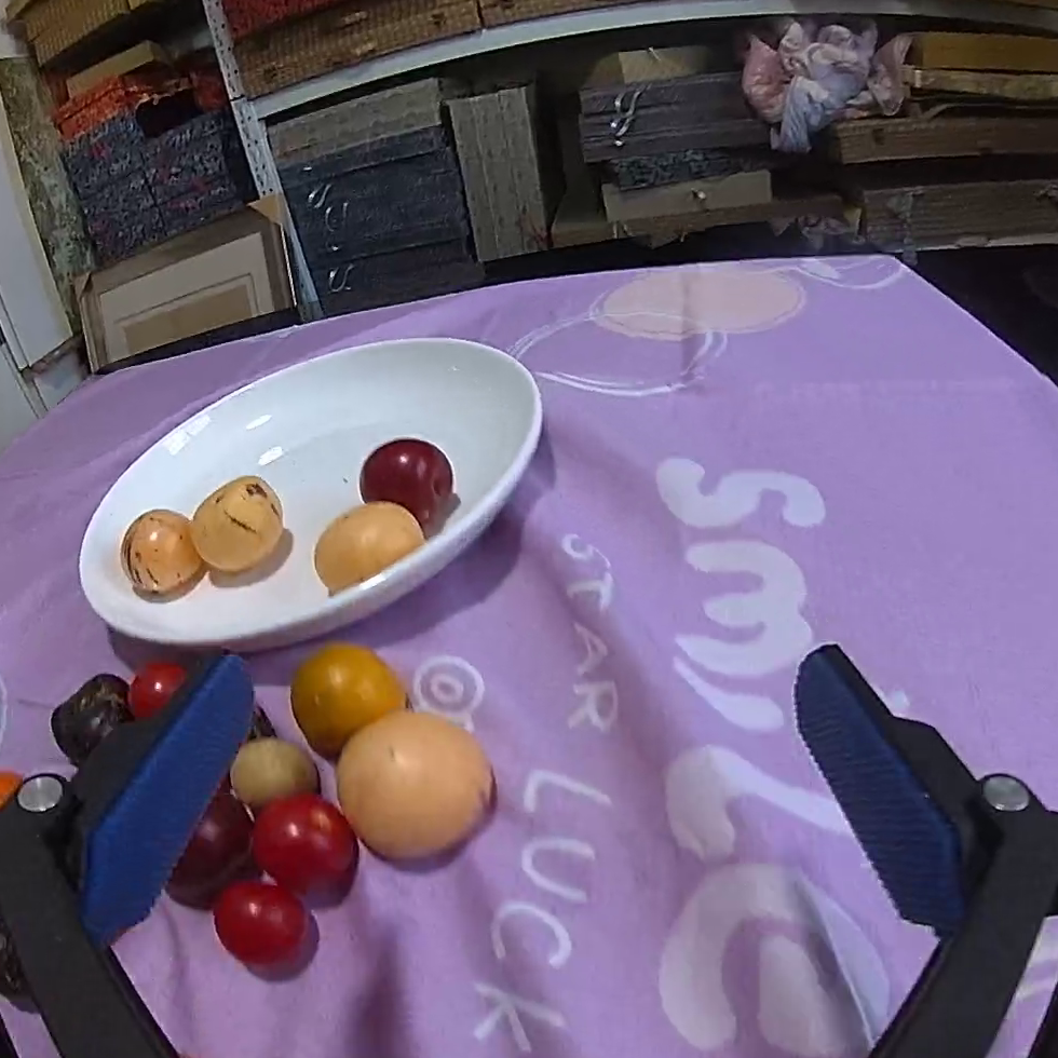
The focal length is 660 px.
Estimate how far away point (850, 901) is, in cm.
13.0
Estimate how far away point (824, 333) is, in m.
0.40
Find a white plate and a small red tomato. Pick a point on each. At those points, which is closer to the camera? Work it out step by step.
White plate: pixel (301, 428), depth ~ 41.5 cm
Small red tomato: pixel (403, 472), depth ~ 28.3 cm
Depths: 28.3 < 41.5
Answer: small red tomato
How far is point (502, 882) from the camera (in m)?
0.16
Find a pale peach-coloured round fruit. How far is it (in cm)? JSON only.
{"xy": [415, 778], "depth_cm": 17.0}
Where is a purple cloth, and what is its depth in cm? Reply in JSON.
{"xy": [667, 954], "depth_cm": 13.4}
